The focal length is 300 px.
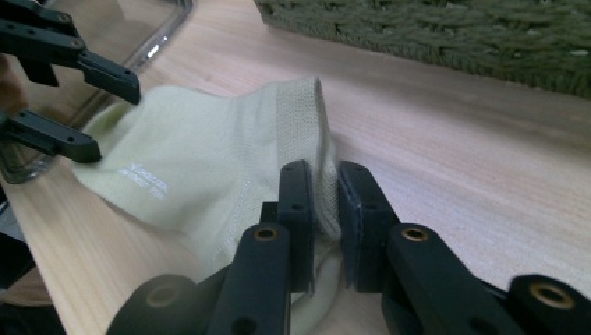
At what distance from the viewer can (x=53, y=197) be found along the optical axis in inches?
7.93

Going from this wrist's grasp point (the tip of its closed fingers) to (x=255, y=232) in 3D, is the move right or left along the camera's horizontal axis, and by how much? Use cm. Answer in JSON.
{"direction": "left", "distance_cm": 1.8}

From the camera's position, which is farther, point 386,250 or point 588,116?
point 588,116

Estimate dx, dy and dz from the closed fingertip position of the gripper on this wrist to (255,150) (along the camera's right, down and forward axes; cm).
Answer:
(-2.6, -1.4, 2.2)

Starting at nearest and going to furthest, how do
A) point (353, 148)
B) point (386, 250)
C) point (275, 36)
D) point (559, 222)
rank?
point (386, 250)
point (559, 222)
point (353, 148)
point (275, 36)

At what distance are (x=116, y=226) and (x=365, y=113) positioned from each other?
14.7cm

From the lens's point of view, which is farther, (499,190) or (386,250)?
(499,190)

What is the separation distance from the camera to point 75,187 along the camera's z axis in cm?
19.8

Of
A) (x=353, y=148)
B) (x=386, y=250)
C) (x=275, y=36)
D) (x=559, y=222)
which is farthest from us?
(x=275, y=36)

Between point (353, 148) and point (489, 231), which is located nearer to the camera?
point (489, 231)

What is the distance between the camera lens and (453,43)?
0.401 feet

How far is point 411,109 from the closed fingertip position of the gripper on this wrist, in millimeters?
56

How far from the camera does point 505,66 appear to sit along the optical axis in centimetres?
11.6

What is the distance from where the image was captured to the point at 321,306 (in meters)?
0.090

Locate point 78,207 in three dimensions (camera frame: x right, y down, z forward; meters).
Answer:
(-0.135, 0.026, 0.187)

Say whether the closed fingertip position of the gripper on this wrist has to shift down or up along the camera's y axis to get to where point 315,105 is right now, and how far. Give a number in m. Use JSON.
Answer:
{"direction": "up", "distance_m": 0.029}

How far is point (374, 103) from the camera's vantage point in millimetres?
141

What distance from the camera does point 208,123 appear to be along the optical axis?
6.66 inches

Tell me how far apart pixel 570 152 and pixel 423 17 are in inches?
2.85

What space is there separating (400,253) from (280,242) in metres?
0.025

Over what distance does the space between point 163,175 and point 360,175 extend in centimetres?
10.8

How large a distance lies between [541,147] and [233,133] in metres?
0.129

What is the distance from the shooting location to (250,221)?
0.112 meters

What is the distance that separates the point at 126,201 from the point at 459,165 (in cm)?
15.2

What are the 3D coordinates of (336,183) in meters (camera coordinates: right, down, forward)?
(0.013, 0.005, 0.096)

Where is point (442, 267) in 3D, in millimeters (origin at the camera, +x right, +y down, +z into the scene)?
(28, 19, 57)

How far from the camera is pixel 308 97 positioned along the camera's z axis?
0.383 feet
